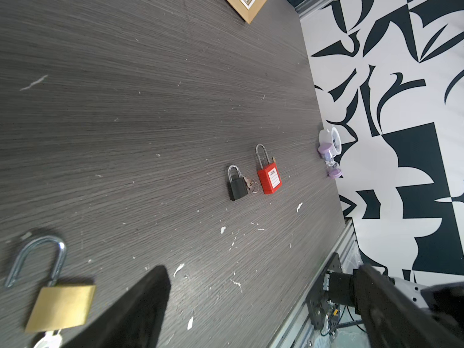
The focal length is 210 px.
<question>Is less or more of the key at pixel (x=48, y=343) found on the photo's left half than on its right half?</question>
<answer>more</answer>
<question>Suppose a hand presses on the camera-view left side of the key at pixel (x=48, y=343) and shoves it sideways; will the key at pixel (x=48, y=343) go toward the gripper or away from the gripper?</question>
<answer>toward the gripper</answer>
